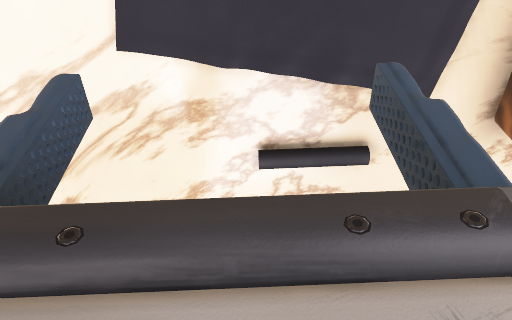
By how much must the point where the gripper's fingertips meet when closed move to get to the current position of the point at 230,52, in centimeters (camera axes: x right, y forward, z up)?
(-0.9, 15.3, 5.5)

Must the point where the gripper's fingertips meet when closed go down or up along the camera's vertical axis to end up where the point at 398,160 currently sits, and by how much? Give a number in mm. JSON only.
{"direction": "down", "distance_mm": 27}

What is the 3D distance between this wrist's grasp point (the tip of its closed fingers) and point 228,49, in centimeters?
16.2

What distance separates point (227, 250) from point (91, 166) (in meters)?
0.352

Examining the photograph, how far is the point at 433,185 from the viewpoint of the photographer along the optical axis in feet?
0.364

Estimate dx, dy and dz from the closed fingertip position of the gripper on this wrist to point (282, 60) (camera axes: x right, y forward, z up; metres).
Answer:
(0.031, 0.161, 0.051)

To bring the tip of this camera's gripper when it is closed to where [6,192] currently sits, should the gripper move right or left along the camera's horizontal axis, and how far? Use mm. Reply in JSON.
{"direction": "left", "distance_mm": 53}

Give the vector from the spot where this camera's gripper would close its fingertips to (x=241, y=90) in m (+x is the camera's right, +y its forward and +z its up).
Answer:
(-0.002, 0.183, 0.031)

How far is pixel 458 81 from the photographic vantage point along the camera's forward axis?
1.137 ft

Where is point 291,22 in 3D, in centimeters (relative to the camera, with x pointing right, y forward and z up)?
(2.6, 30.7, 10.2)

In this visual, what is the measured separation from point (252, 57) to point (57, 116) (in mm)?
207

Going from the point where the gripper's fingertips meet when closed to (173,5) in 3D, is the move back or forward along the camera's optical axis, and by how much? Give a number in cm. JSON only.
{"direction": "forward", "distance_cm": 13.4}

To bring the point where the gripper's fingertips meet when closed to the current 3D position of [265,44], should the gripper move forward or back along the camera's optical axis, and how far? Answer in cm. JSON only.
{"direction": "forward", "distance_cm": 15.5}

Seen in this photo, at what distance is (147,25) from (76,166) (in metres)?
0.160

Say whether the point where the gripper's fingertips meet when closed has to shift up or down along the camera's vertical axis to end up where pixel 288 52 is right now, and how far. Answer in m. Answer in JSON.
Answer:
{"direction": "up", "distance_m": 0.056}

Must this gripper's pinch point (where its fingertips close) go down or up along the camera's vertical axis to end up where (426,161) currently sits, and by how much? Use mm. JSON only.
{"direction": "down", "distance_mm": 27}

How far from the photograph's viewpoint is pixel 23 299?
0.206 feet

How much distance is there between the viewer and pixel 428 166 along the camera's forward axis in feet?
0.373

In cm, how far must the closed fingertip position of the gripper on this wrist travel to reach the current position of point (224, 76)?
18.0

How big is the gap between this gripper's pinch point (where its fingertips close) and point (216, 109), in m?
0.195
